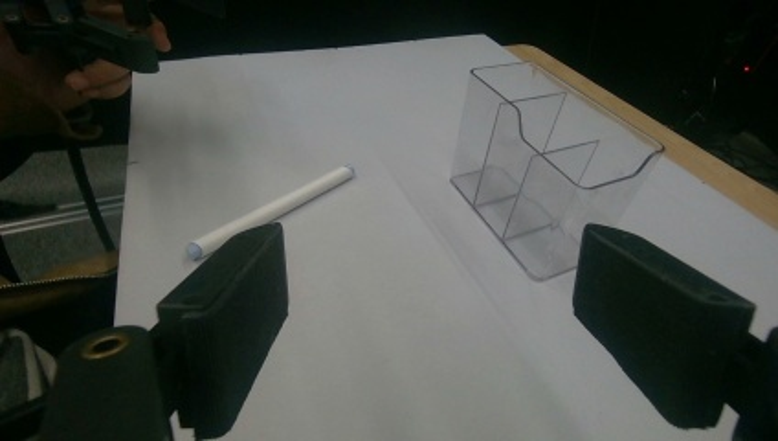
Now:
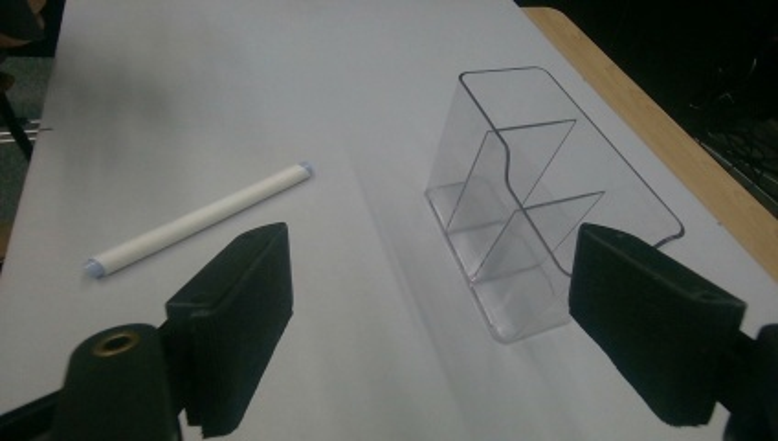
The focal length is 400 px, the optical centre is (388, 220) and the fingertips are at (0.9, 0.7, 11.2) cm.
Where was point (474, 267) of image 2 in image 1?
[502, 229]
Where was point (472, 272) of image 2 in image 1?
[501, 233]
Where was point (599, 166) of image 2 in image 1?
[590, 122]
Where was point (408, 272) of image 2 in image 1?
[447, 239]
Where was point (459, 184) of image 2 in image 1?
[477, 172]
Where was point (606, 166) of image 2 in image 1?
[596, 122]
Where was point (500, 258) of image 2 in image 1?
[521, 220]
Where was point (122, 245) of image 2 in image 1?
[214, 230]
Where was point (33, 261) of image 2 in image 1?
[142, 251]
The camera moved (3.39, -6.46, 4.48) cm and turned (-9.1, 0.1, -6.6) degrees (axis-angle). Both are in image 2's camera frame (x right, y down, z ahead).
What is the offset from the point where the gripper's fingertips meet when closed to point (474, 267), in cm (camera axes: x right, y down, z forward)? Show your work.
Same point in image 1: (502, 229)
Lens distortion: small
With the camera's turn undone = (502, 229) rotated by (9.1, -0.1, 6.6) degrees = (504, 178)
Shift in y = 178 - 267 = -89 px
Pixels from centre = 178 - 220 = -42 px
Depth = (focal length * move down - pixels from centre * move ahead) / shift = (400 * (-6.46) - (-42) * 4.48) / (-89) = (-2584 - (-188.16)) / (-89) = -2395.84 / (-89) = 26.9 cm
Right of the camera = (x - centre x) * depth / focal length = (474 - 388) * 26.9 / 400 = 5.8 cm
Down from the camera = (y - centre y) * depth / focal length = (267 - 220) * 26.9 / 400 = 3.2 cm
From the fingertips = (right, down, depth) - fingertips = (5.8, 3.2, 26.9) - (0.9, 0.7, 11.2) = (4.9, 2.5, 15.7) cm
Is that point where the fingertips would close? no
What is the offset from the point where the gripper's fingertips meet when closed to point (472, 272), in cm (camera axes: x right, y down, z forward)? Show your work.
Same point in image 1: (501, 233)
Lens distortion: small
With the camera's turn undone = (501, 233) rotated by (9.1, -0.1, 6.6) degrees = (502, 182)
Shift in y = 182 - 272 = -90 px
Pixels from centre = 182 - 220 = -38 px
Depth = (focal length * move down - pixels from centre * move ahead) / shift = (400 * (-6.46) - (-38) * 4.48) / (-90) = (-2584 - (-170.24)) / (-90) = -2413.76 / (-90) = 26.8 cm
Right of the camera = (x - centre x) * depth / focal length = (472 - 388) * 26.8 / 400 = 5.6 cm
Down from the camera = (y - centre y) * depth / focal length = (272 - 220) * 26.8 / 400 = 3.5 cm
From the fingertips = (right, down, depth) - fingertips = (5.6, 3.5, 26.8) - (0.9, 0.7, 11.2) = (4.7, 2.8, 15.6) cm
Is that point where the fingertips would close? no
